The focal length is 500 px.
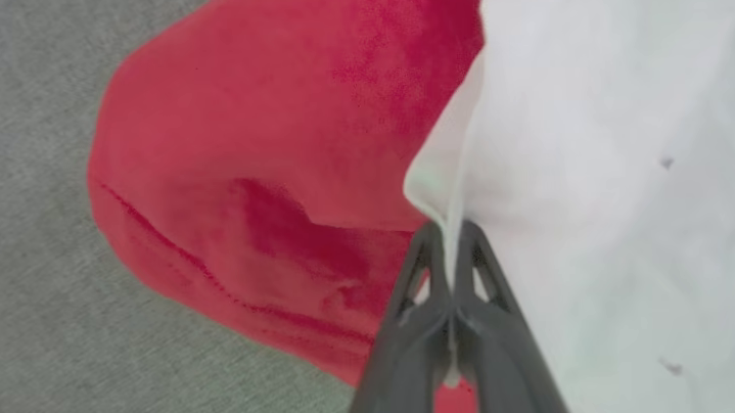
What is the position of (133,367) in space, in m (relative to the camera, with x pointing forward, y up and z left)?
(0.168, -0.048, 0.070)

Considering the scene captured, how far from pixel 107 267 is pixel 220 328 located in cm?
4.0

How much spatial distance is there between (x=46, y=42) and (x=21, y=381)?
10.7 cm

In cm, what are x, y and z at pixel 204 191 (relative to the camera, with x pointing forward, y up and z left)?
(13.2, 0.4, 4.0)

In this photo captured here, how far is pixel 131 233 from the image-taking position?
0.463 feet

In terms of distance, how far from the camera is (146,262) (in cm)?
14.4

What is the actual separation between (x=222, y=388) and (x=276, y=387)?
0.017 metres

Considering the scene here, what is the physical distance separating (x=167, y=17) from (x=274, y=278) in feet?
0.284

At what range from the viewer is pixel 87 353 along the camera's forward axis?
0.171 meters

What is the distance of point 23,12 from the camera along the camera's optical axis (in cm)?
17.1

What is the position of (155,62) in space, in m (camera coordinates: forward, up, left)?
(0.119, 0.033, 0.047)

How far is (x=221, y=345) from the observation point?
16.1 centimetres

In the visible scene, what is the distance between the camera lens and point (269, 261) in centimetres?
13.9

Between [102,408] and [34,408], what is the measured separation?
0.080 feet

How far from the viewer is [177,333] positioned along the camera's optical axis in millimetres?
164

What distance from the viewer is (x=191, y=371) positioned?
164 mm

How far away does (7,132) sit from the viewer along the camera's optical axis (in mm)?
174
